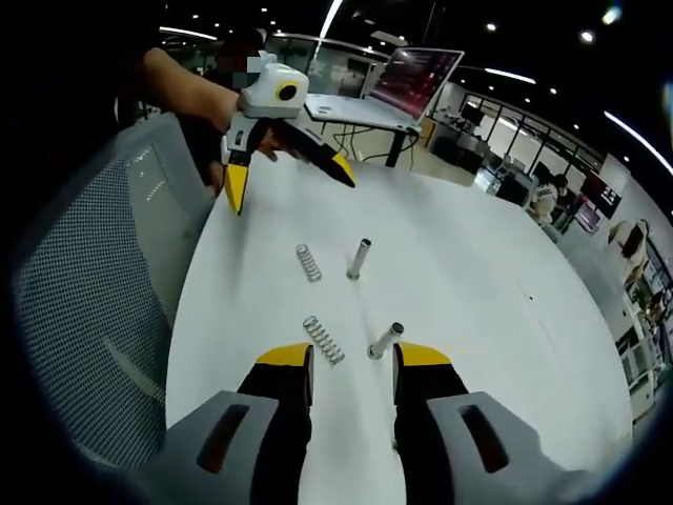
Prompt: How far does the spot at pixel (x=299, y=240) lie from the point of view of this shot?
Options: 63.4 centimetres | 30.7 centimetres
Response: 30.7 centimetres

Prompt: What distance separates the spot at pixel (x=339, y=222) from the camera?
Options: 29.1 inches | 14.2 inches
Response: 14.2 inches

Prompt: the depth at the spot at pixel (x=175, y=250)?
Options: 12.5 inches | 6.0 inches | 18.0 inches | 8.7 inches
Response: 8.7 inches

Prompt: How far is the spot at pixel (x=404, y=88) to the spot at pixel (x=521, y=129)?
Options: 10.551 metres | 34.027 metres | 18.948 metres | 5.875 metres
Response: 5.875 metres

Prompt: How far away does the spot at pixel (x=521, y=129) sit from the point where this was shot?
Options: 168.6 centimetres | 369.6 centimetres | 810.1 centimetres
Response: 369.6 centimetres

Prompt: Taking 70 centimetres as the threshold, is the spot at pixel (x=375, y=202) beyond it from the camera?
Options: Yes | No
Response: No

